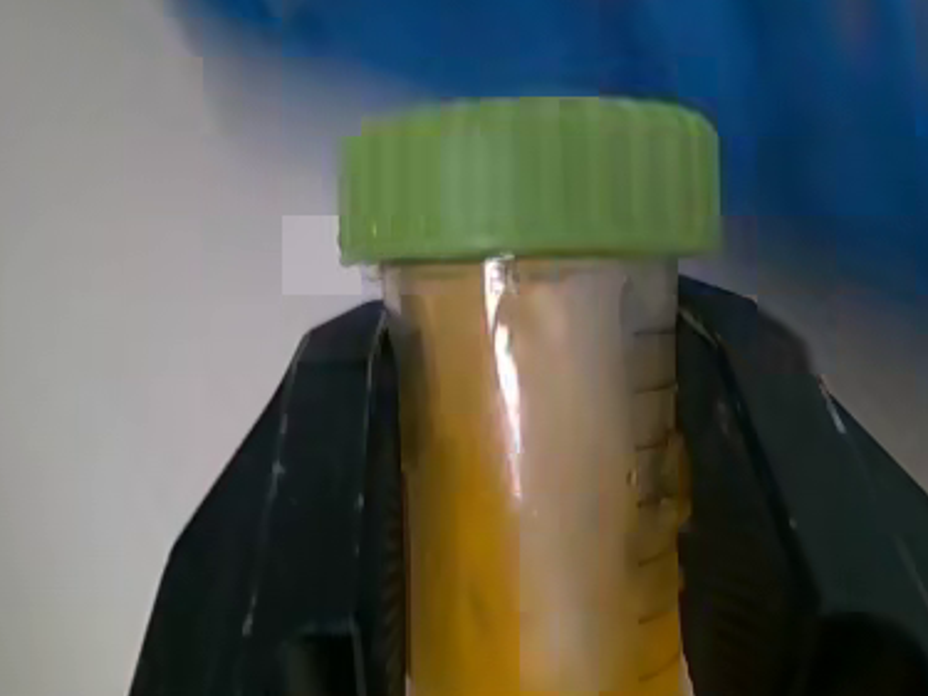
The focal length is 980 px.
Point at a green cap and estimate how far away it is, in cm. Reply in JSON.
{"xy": [498, 174], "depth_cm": 7.7}
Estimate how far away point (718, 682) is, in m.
0.074
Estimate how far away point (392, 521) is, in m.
0.071
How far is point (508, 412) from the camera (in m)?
0.078
